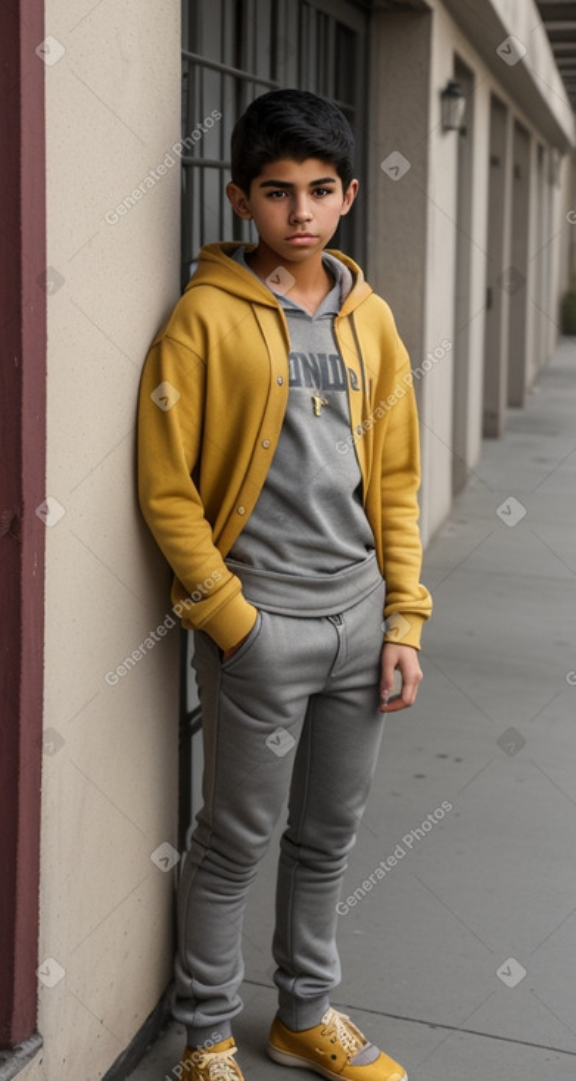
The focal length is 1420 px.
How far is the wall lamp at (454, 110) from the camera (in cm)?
685.2
